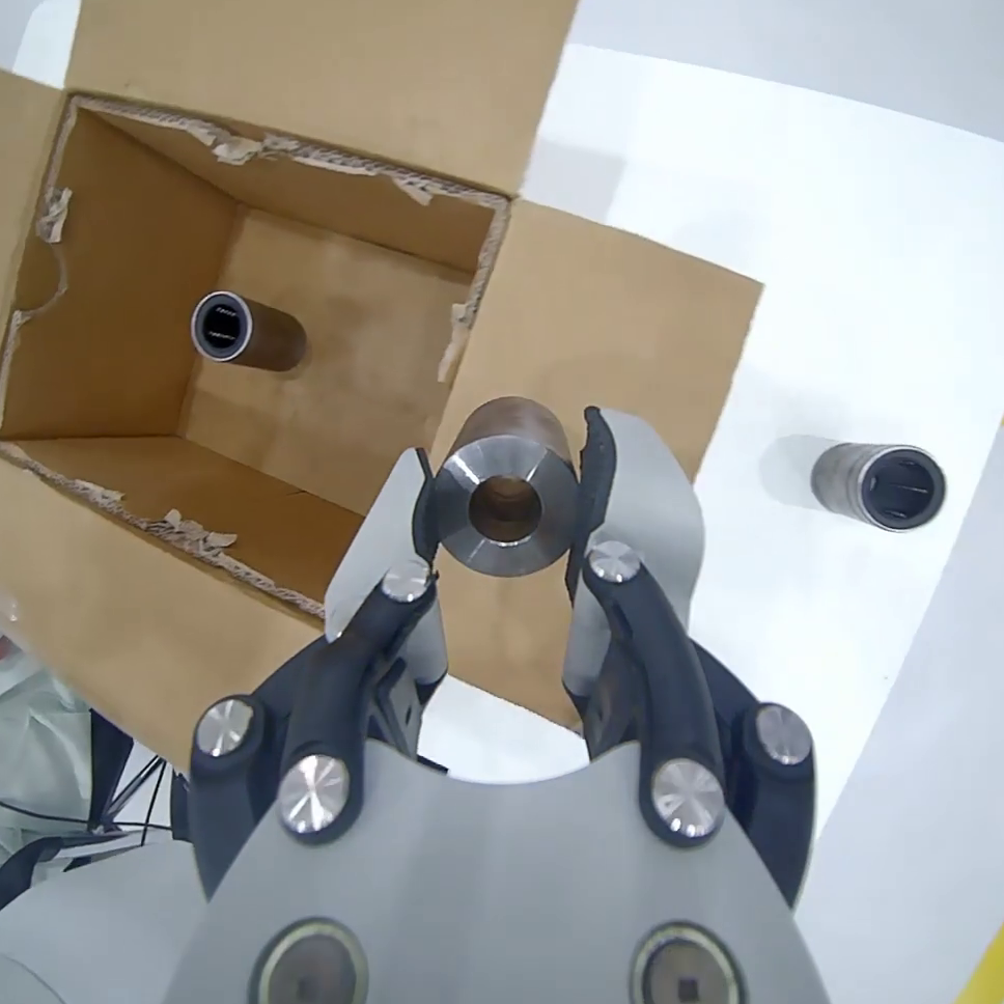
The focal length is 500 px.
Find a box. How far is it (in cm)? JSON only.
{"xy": [310, 62], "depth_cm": 23.4}
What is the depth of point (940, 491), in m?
0.275
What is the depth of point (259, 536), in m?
0.313
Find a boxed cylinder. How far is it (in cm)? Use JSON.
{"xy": [243, 330], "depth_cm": 35.0}
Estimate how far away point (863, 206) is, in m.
0.338
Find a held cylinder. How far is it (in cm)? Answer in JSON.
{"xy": [504, 495], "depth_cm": 12.7}
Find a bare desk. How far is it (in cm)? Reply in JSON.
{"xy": [859, 270], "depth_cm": 34.0}
